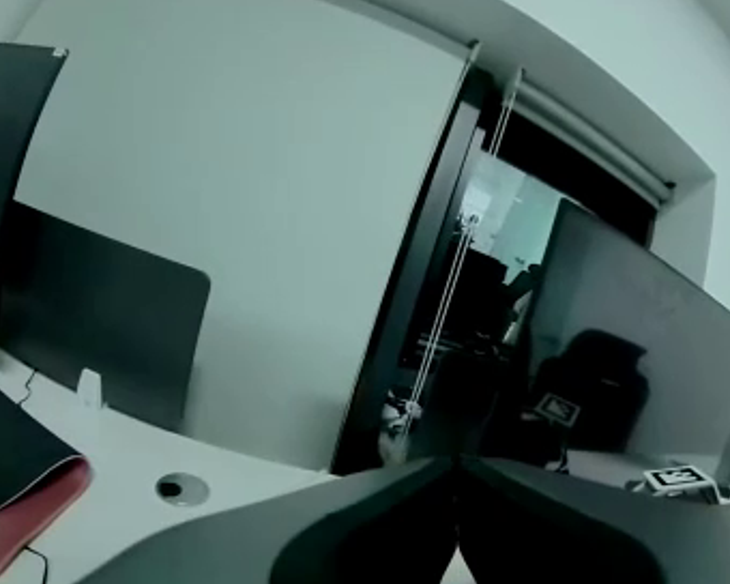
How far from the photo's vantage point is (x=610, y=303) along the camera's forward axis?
0.994 ft

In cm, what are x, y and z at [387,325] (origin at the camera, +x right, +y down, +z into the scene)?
(5.1, 7.8, 76.1)

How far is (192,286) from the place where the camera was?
461 millimetres

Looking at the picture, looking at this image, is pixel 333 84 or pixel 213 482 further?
pixel 333 84

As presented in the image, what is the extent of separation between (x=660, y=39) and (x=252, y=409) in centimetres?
155.2

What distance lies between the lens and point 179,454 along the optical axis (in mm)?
432

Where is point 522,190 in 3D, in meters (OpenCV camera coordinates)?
(0.451, -0.311, 0.853)

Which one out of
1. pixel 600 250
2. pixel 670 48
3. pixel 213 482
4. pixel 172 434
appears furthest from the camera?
pixel 670 48

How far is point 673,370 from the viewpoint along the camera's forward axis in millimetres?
320

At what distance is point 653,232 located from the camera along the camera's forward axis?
833mm

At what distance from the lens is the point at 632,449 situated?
0.317 metres

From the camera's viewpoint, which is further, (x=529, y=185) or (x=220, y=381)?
(x=529, y=185)

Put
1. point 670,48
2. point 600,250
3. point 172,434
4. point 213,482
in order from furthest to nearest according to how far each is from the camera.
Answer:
point 670,48, point 172,434, point 213,482, point 600,250

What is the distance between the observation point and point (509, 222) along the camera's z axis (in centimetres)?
84.4

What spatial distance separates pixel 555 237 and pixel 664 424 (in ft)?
1.158

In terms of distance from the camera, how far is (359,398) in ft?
2.484

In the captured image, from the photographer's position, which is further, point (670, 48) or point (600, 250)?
point (670, 48)

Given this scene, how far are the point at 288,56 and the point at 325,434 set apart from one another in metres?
0.828

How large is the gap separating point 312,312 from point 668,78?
3.960ft

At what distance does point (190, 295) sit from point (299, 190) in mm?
312

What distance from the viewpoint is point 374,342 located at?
0.759m

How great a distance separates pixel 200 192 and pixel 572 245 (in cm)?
67.1

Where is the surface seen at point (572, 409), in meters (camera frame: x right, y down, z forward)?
(0.230, 0.136, 0.303)
